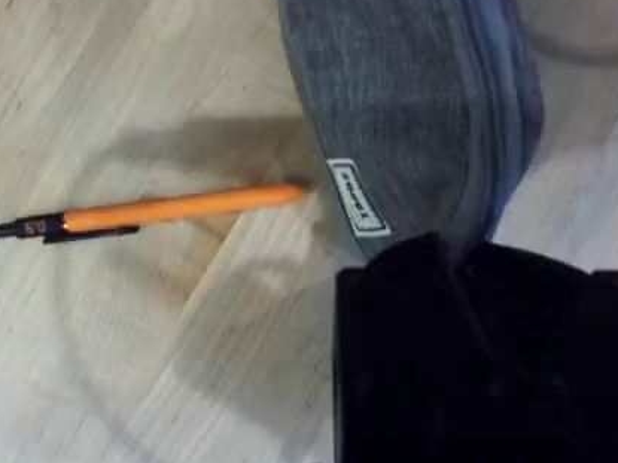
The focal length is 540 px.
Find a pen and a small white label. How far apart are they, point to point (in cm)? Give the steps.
Pen: at (112, 221), depth: about 25.5 cm
Small white label: at (367, 222), depth: about 23.6 cm
Offset across the image: about 11.8 cm
Depth offset = 25.5 - 23.6 = 1.9 cm
Straight-line distance = sqrt(offset across the image^2 + depth offset^2) = sqrt(11.8^2 + 1.9^2) = 12.0 cm
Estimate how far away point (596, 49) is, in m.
0.276
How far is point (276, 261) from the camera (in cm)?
26.8
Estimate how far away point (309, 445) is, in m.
0.271
